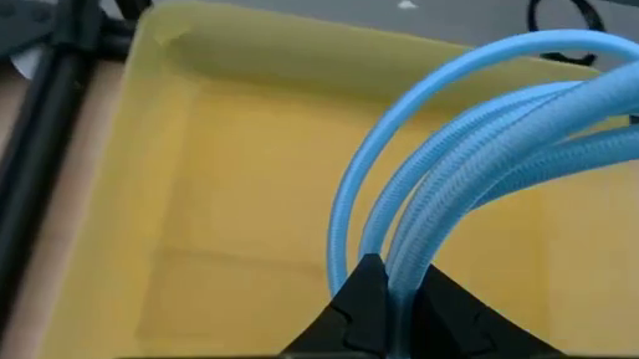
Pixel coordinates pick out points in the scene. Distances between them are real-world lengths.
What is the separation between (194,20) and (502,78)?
0.556ft

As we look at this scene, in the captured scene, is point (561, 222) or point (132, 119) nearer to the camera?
point (132, 119)

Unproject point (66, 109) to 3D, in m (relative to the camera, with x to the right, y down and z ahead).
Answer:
(-0.136, -0.037, 0.230)

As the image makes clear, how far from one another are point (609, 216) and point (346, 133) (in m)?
0.185

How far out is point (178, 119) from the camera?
242 mm

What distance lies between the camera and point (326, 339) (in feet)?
0.204

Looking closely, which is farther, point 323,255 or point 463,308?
point 323,255

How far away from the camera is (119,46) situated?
242mm

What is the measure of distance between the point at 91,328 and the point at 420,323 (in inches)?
7.51

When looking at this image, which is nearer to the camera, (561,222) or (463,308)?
(463,308)

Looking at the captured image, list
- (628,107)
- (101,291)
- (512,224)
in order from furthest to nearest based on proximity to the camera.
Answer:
(512,224)
(101,291)
(628,107)

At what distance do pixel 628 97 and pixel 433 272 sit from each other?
50mm

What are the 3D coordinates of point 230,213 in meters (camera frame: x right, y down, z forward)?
(-0.050, 0.020, 0.235)

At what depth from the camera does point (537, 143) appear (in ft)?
0.226

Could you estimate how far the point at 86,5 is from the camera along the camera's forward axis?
23.3cm

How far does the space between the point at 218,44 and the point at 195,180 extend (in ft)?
0.254

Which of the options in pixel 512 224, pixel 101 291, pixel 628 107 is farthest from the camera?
pixel 512 224

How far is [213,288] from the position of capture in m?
0.220

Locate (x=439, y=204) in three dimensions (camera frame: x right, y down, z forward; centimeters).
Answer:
(2.4, 0.5, 7.9)

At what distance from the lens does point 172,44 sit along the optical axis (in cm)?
22.5

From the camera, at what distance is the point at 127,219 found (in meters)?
0.216

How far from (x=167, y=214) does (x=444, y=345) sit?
19.5 cm

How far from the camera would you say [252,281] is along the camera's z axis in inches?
8.77
